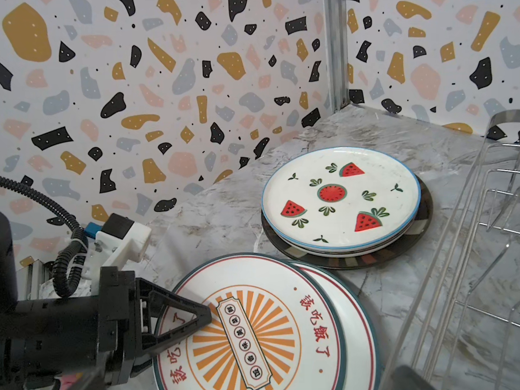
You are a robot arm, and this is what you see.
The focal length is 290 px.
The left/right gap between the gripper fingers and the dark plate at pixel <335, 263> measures ten centimetres right.
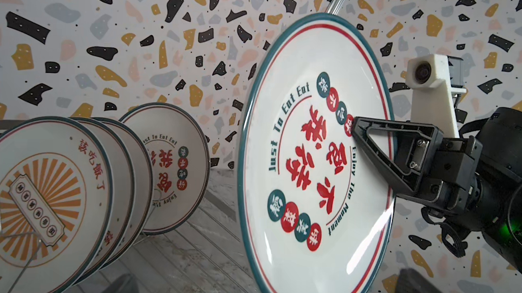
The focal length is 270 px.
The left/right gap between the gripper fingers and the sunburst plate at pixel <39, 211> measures twenty-three centimetres left.
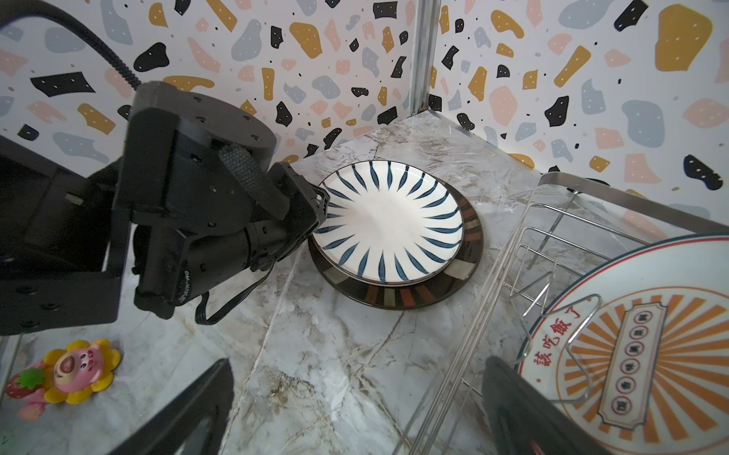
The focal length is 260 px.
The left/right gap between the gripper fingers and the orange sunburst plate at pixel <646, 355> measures nineteen centimetres right.
